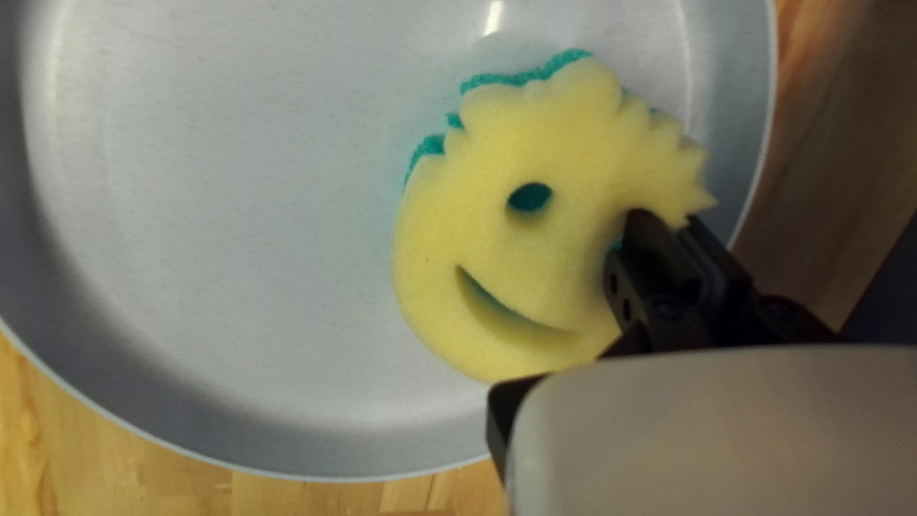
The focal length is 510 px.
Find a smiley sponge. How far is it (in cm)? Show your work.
Location: (516, 239)
Endpoints: (438, 356), (628, 93)
Apparent span = √((628 − 438)² + (356 − 93)²) = 324 px
Actual span ≈ 9.7 cm
Depth = focal length × actual span / apparent span = 510 × 9.7 / 324 = 15.3 cm
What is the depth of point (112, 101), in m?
0.15
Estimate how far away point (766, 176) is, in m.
0.21
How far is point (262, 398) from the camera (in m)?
0.21
